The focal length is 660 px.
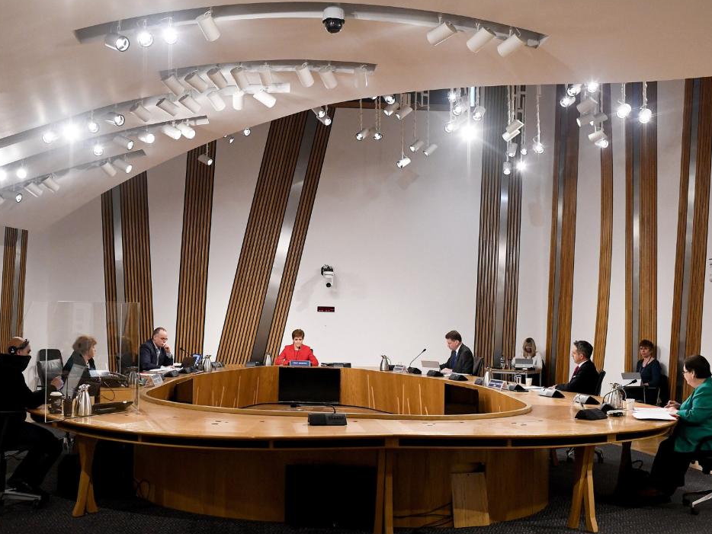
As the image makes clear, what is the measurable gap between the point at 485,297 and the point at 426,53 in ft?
22.3

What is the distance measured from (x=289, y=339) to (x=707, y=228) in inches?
245

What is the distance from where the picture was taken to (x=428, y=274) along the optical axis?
10710 mm

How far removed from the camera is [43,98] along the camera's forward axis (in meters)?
4.71

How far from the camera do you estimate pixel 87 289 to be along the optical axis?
34.0 ft

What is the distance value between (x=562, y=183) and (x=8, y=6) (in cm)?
820

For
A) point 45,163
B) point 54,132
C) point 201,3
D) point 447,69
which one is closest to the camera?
point 201,3

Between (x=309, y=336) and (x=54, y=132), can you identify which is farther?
(x=309, y=336)

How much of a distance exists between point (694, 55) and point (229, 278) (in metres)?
7.96

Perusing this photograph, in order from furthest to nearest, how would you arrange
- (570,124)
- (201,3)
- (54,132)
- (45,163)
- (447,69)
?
(570,124), (45,163), (54,132), (447,69), (201,3)

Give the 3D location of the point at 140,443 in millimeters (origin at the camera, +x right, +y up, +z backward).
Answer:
(-1219, -1001, -3750)

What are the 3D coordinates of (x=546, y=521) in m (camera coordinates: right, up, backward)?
(1.18, -1.58, -4.10)

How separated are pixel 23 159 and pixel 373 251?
5567 mm

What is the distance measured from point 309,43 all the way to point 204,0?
882mm

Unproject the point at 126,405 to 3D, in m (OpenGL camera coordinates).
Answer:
(-1.55, -0.93, -4.45)

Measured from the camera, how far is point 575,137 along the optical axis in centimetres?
950

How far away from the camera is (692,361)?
4434mm

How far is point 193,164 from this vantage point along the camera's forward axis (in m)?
10.7

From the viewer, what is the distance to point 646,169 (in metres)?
7.73

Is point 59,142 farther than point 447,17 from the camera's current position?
Yes

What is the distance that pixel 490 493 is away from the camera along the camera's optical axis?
404 cm

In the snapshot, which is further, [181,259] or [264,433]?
[181,259]

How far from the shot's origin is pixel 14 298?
967 centimetres
